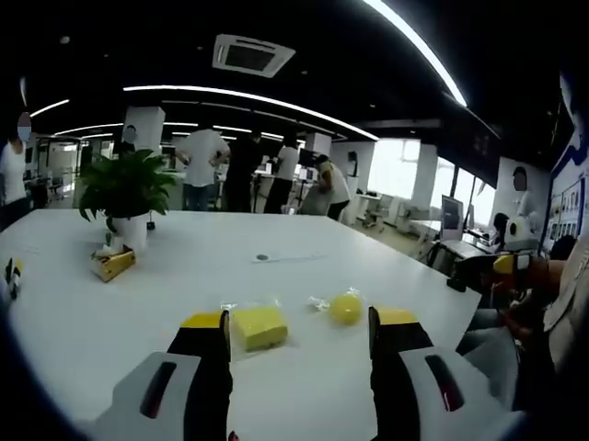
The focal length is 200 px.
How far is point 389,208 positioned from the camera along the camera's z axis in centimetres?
476.5

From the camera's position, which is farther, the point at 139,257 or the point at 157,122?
the point at 157,122

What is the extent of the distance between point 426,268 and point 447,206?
374 millimetres

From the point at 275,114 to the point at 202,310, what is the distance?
6173 mm

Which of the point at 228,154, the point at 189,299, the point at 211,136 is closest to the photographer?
the point at 189,299

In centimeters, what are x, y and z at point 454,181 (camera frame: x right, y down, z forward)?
(91.7, -23.0, 85.8)

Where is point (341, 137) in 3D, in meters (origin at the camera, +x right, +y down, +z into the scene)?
(1.626, -3.104, 6.680)

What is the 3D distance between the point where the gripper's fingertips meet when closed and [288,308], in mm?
336

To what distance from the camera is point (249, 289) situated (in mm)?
464

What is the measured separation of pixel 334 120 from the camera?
465.6 centimetres

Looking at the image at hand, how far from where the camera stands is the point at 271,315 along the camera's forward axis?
334 mm

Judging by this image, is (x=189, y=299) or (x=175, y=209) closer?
(x=189, y=299)

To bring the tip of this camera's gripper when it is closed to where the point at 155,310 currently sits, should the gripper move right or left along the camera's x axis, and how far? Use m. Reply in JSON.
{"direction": "left", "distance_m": 0.298}

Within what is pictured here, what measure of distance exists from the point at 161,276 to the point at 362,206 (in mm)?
5112

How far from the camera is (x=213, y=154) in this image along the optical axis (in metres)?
2.191

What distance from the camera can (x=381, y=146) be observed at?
5.532 meters

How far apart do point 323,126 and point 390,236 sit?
4.181m

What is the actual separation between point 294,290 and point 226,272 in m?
0.198

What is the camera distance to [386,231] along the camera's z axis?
15.428 feet

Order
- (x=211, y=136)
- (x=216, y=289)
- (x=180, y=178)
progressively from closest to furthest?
(x=216, y=289)
(x=211, y=136)
(x=180, y=178)

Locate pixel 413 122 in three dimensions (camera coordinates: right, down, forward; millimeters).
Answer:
(2707, -2299, 3561)

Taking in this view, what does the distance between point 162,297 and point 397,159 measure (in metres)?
6.105

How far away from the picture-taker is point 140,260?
0.443 m

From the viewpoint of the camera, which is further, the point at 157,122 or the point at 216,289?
the point at 157,122

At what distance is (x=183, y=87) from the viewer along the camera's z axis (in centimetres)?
273.1

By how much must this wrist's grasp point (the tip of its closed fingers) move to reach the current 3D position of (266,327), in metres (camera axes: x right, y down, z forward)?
(-0.053, 0.136, 0.176)

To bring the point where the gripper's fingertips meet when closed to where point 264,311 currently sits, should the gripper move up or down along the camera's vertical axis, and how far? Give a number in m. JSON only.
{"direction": "down", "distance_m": 0.125}
